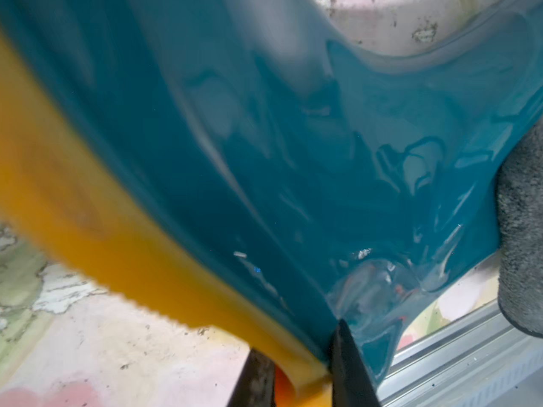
In the comparison between the spot at 98,398 and the spot at 542,171, the closer to the camera is the spot at 542,171.
The Euclidean distance from the spot at 93,405 to the spot at 522,170 measures 0.233 meters.
The spot at 113,375 is at a depth of 0.148 meters.
The camera sees the spot at 347,394 at a depth of 0.062 meters.
The spot at 101,363 lies at roughly 0.144 meters from the camera.
The distance from the camera to the spot at 522,170 is 0.133 meters.
Going straight from the spot at 542,171 to the spot at 101,363 covers 0.224 meters.
